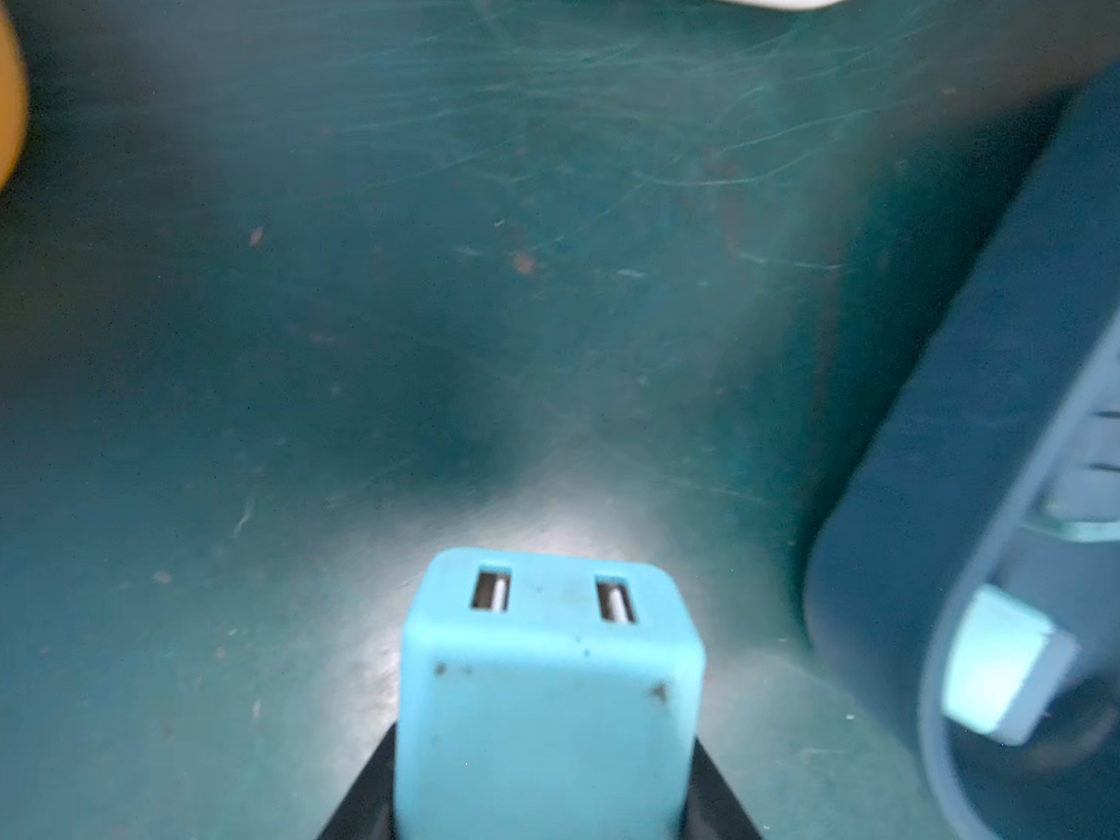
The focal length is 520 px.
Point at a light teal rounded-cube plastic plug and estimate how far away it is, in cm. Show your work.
Position in the image: (550, 701)
Edge pixels: (400, 698), (697, 715)
Size in pixels = sqrt((697 - 400)^2 + (715 - 698)^2) = 297 px
Actual size: about 4.3 cm
Distance from the camera = focal length * actual size / size in pixels = 520 * 4.3 / 297 = 7.5 cm
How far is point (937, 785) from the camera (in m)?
0.12
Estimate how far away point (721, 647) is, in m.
0.18
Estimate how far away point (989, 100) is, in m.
0.17
